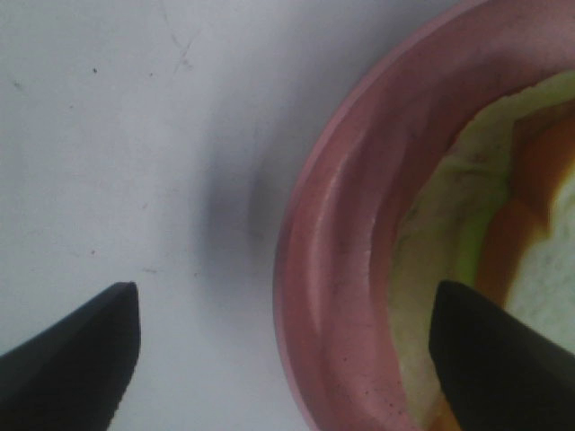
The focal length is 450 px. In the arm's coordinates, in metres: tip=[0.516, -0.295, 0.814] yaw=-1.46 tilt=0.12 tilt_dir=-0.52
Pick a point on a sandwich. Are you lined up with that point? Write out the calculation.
Sandwich: at (539, 189)
Spot straight below the gripper: (274, 235)
Gap right in the picture ≈ 0.078 m
Gap up in the picture ≈ 0.030 m
Picture right, in the arm's axes = (cos(yaw), sin(yaw)) = (cos(-1.46), sin(-1.46)) = (0.111, -0.994)
Picture up, in the arm's axes = (-sin(yaw), cos(yaw)) = (0.994, 0.111)
Move = gap right × picture right + gap up × picture up = 0.078 × (0.111, -0.994) + 0.030 × (0.994, 0.111) = (0.038, -0.074) m
Goal = tip + move = (0.516, -0.295) + (0.038, -0.074) = (0.554, -0.369) m
Distance to move = √(0.038² + (-0.074)²) = 0.083 m
Lined up (within 0.02 m)? 0.083 ≥ 0.02, so no
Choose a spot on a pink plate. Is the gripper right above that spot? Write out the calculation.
Pink plate: at (341, 252)
Spot straight below the gripper: (274, 235)
Gap right in the picture ≈ 0.027 m
Gap up in the picture ≈ -0.005 m
Picture right, in the arm's axes = (cos(yaw), sin(yaw)) = (cos(-1.46), sin(-1.46)) = (0.111, -0.994)
Picture up, in the arm's axes = (-sin(yaw), cos(yaw)) = (0.994, 0.111)
Move = gap right × picture right + gap up × picture up = 0.027 × (0.111, -0.994) + (-0.005) × (0.994, 0.111) = (-0.002, -0.027) m
Goal = tip + move = (0.516, -0.295) + (-0.002, -0.027) = (0.514, -0.322) m
Distance to move = √((-0.002)² + (-0.027)²) = 0.027 m
Lined up (within 0.02 m)? 0.027 ≥ 0.02, so no
